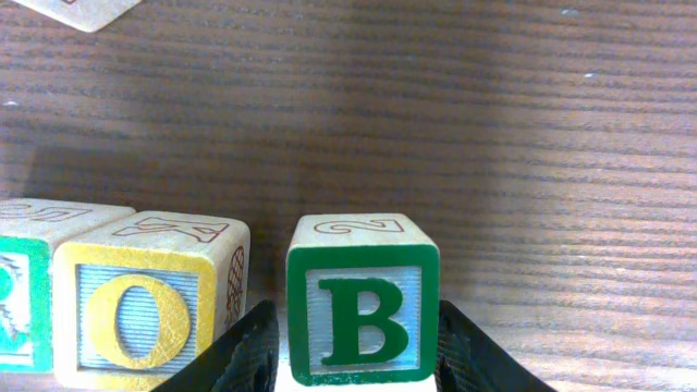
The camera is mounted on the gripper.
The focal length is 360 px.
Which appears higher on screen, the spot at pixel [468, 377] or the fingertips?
The fingertips
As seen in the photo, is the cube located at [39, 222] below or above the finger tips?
Above
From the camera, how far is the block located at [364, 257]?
6.9 cm
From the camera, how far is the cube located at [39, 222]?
7.4 cm
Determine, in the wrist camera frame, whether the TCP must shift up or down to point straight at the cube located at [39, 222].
Up
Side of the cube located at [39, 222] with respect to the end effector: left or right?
Left
